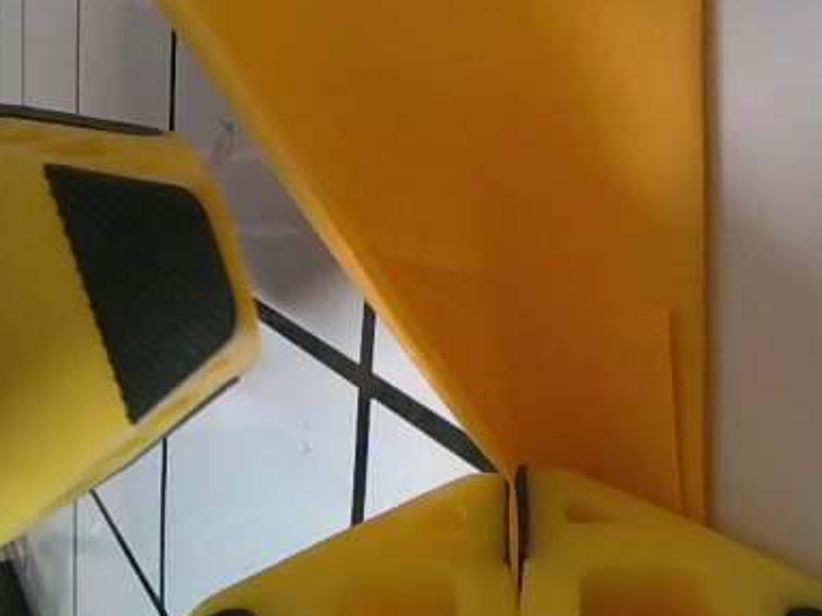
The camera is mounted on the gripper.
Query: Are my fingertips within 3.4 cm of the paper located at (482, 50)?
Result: No.
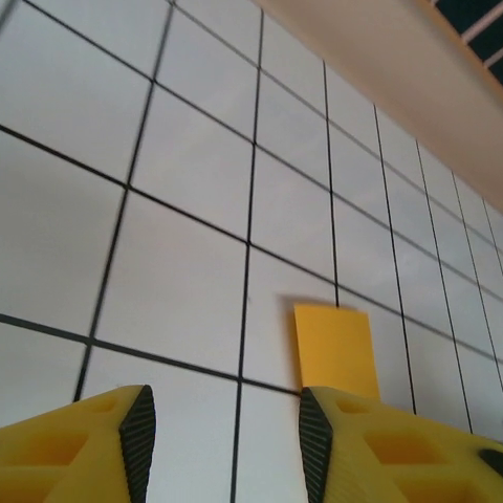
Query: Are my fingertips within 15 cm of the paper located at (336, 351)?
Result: No.
